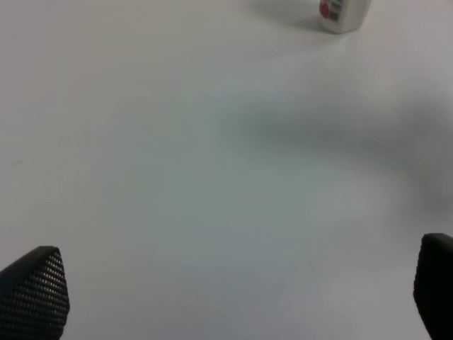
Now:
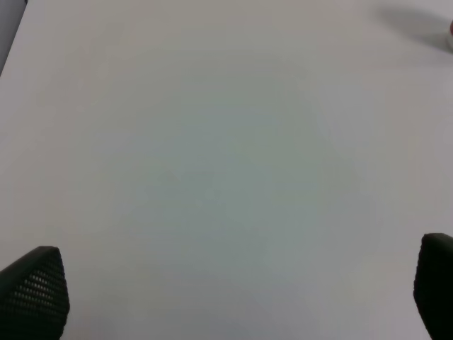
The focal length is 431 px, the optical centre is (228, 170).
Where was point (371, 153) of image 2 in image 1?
[275, 139]
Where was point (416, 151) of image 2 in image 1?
[314, 128]
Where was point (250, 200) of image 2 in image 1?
[170, 211]
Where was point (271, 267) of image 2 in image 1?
[204, 272]
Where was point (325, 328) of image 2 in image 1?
[266, 316]
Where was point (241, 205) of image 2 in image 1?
[161, 218]
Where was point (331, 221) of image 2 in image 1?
[251, 212]
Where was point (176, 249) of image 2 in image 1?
[104, 280]
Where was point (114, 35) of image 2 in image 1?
out of view
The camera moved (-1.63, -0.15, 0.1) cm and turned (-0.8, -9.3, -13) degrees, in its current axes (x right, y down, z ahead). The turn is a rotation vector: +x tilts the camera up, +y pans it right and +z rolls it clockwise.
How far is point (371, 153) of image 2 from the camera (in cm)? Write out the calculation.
Match in image 1: (275, 139)
Lens distortion: small
Corrected for the turn = (275, 139) rotated by (0.8, 9.3, 13) degrees = (354, 152)
Shift in x = 354 - 371 = -17 px
Pixels from centre = 354 - 228 = 126 px
Depth = (focal length × move right - pixels from centre × move ahead) / shift = (431 × (-1.63) - 126 × 0.1) / (-17) = (-702.53 - 12.6) / (-17) = -715.13 / (-17) = 42.1 cm
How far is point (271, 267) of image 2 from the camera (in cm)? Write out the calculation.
Match in image 1: (204, 272)
Lens distortion: small
Corrected for the turn = (204, 272) rotated by (0.8, 9.3, 13) degrees = (252, 266)
Shift in x = 252 - 271 = -19 px
Pixels from centre = 252 - 228 = 24 px
Depth = (focal length × move right - pixels from centre × move ahead) / shift = (431 × (-1.63) - 24 × 0.1) / (-19) = (-702.53 - 2.4) / (-19) = -704.93 / (-19) = 37.1 cm
